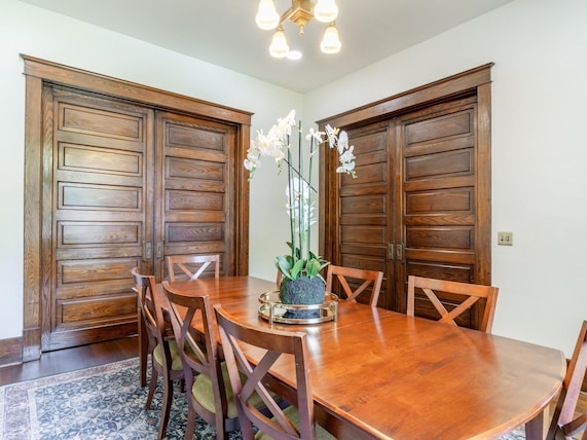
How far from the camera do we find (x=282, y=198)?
447cm

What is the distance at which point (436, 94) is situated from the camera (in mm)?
3134

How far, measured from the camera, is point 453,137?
3123mm

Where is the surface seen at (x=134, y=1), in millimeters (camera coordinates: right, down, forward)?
(-1242, -1704, 2715)

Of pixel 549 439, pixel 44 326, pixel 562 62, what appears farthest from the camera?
pixel 44 326

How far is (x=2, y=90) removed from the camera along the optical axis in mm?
2715

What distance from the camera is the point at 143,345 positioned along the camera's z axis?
2.28 metres

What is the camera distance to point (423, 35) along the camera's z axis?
3.14 meters

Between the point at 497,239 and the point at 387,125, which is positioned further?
the point at 387,125

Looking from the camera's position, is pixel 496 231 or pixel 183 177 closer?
pixel 496 231

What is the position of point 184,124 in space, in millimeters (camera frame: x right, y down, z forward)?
(-1171, -1024, 3742)

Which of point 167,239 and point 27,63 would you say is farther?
point 167,239

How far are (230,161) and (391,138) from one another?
1835 mm

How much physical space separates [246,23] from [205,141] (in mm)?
1349

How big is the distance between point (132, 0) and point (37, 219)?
1.90m

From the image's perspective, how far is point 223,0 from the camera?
2.67 meters

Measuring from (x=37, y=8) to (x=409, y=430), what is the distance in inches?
150

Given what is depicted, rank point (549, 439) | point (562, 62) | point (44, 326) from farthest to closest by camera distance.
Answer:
point (44, 326) → point (562, 62) → point (549, 439)

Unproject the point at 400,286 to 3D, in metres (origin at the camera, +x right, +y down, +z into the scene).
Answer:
(1.09, 0.67, 3.52)

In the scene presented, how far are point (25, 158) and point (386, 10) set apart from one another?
3116 mm

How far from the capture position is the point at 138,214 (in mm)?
3446

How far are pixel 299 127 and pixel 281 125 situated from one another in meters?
0.13

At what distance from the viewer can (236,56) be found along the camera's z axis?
3.60 metres
